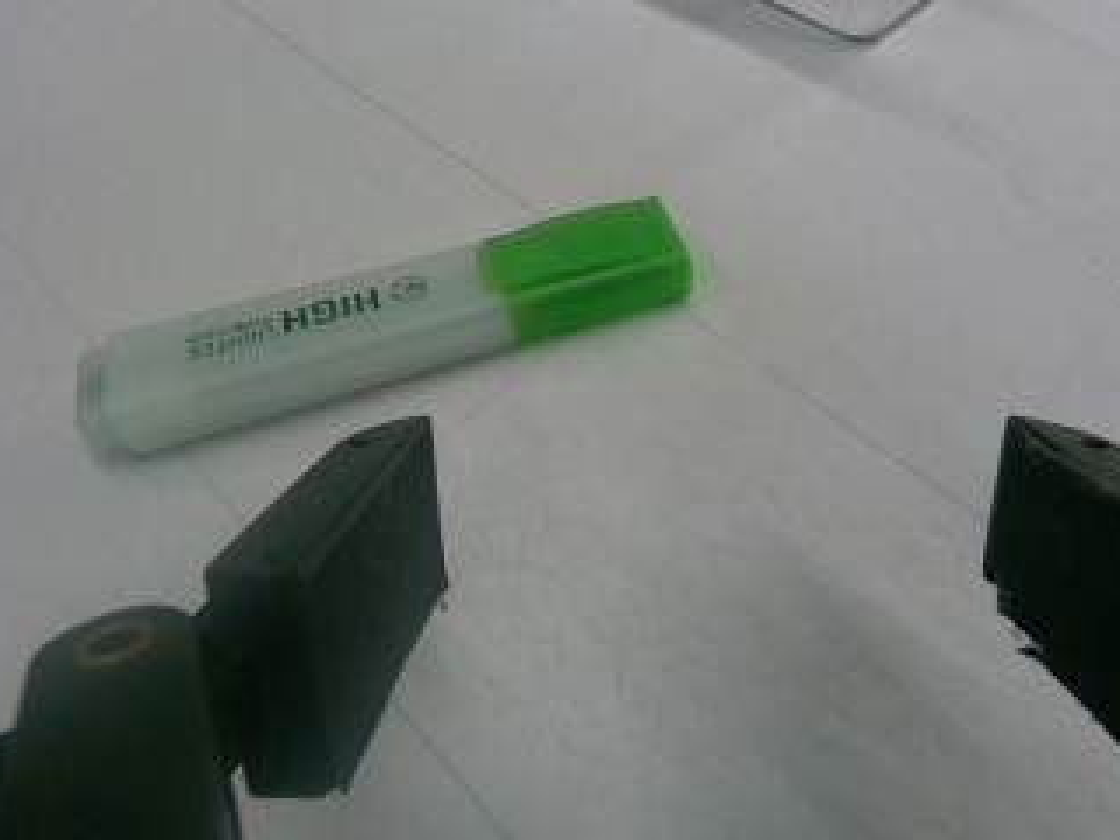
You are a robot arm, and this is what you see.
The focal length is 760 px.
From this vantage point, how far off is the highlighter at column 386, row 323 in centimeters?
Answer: 15.1 cm.
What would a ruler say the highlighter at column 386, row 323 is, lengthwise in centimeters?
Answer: 12.4 cm.
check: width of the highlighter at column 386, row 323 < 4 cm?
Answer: Yes.
